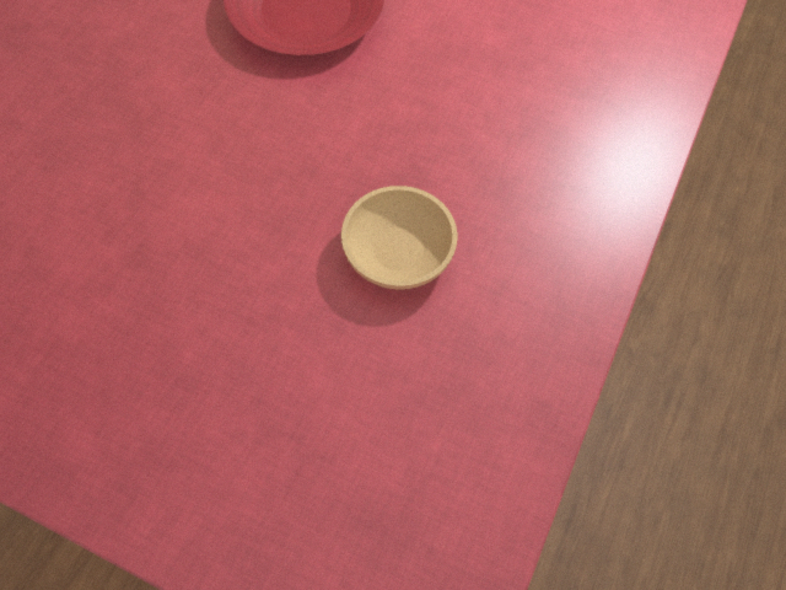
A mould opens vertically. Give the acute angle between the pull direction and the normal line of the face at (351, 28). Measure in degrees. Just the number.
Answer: 28
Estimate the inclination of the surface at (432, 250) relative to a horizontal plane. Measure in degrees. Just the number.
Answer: 26
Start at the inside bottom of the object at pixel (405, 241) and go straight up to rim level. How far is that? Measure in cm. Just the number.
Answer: 2.7
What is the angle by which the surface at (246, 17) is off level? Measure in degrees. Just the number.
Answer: 30
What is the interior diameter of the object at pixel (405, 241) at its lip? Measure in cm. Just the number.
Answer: 10.1
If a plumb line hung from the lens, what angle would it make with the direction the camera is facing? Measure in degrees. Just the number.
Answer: 26
